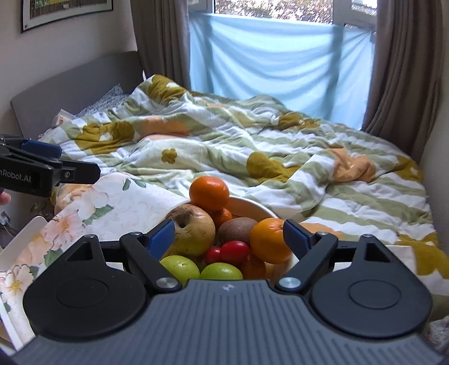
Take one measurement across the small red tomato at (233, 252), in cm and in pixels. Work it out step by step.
Physical size ≈ 3.3 cm
Opposite edges: (220, 252), (249, 252)
Size in pixels = 249 - 220 = 29 px
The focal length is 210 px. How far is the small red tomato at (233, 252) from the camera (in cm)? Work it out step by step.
Distance = focal length × physical size / size in pixels = 210 × 3.3 / 29 = 23.9 cm
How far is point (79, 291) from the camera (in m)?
0.043
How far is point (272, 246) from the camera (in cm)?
22.2
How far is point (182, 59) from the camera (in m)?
1.309
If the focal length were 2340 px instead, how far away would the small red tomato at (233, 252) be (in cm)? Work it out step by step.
Distance = focal length × physical size / size in pixels = 2340 × 3.3 / 29 = 266.3 cm
